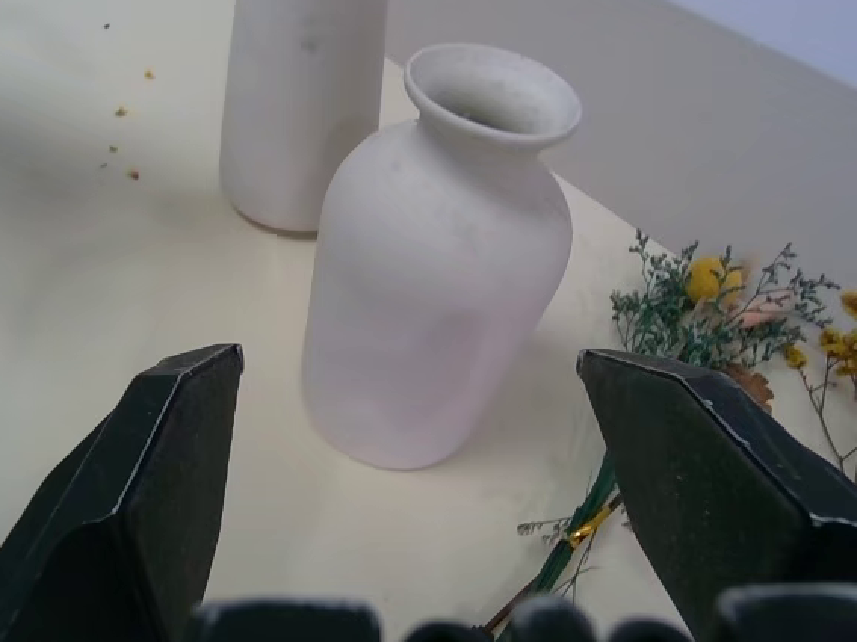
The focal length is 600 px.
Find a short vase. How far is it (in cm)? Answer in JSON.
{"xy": [434, 263], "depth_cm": 17.2}
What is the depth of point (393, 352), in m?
0.199
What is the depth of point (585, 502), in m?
0.244
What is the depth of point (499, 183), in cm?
16.7
